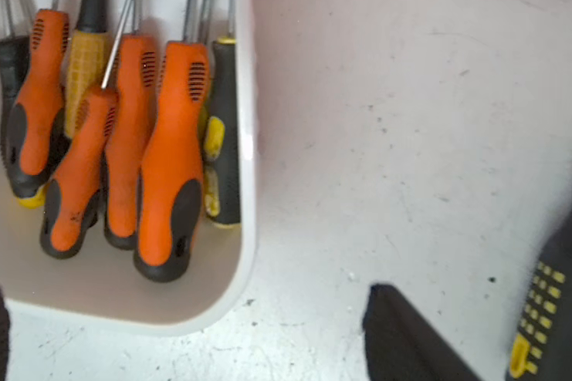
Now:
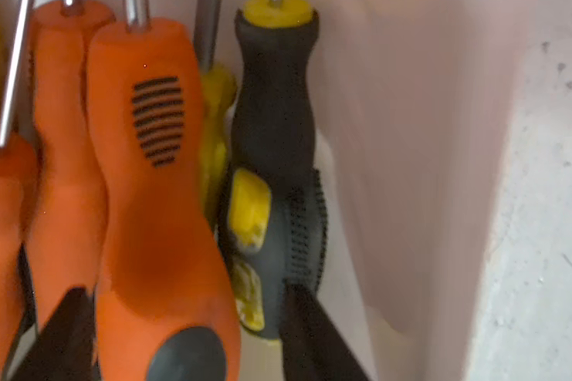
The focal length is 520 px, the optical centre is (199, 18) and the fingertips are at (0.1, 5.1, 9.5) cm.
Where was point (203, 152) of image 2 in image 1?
[204, 102]
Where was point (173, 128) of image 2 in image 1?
[200, 85]
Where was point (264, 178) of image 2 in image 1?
[222, 122]
